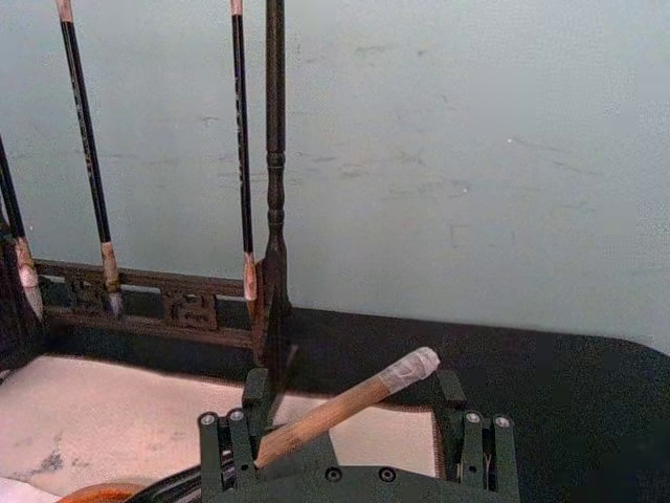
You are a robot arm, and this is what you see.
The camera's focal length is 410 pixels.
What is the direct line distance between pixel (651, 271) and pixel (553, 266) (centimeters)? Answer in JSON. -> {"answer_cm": 9.5}
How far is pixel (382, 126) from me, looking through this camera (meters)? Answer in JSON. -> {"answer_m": 0.417}
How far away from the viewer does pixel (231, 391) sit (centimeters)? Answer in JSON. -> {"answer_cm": 35.9}
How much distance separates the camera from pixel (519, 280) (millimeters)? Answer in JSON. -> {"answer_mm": 449}
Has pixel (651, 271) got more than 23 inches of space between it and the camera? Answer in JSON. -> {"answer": false}
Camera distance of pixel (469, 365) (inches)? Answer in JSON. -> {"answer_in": 15.8}
